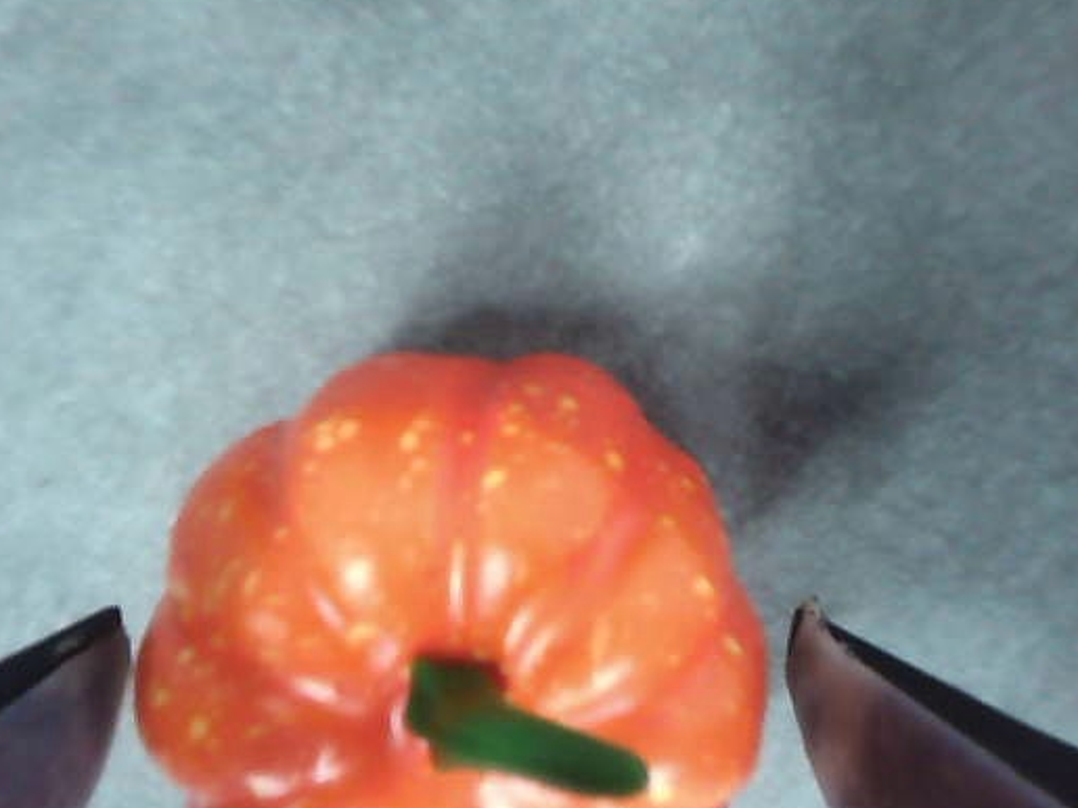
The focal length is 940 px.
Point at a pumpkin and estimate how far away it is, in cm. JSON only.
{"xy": [451, 631], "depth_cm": 9.5}
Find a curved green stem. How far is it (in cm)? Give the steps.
Location: (513, 737)
Opposite edges: (406, 705), (616, 743)
Size in the image = √((616 − 406)² + (743 − 705)²) = 213 px
True size ≈ 2.0 cm
Distance from the camera = focal length × true size / size in the image = 940 × 2.0 / 213 = 8.8 cm
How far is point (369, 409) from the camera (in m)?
0.10
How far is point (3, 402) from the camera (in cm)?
16.4
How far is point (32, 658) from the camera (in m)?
0.11
